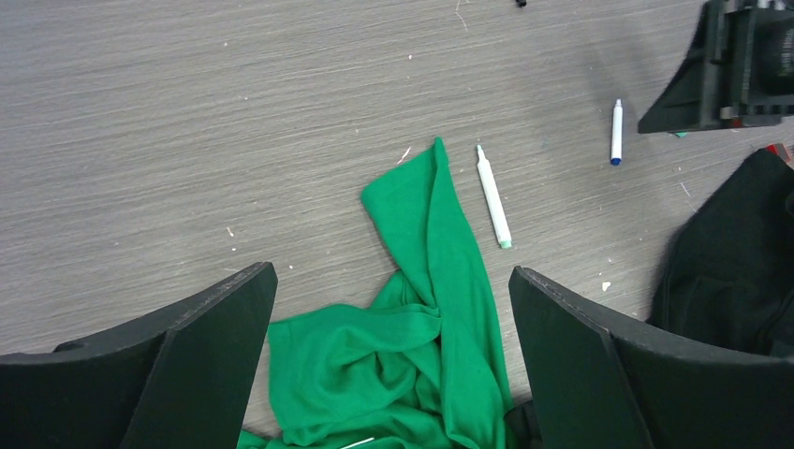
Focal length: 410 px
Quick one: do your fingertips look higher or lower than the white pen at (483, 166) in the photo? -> lower
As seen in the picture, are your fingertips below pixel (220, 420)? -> no
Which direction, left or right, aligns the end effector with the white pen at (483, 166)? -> right
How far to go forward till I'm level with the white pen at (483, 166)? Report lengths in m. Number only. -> 0.233
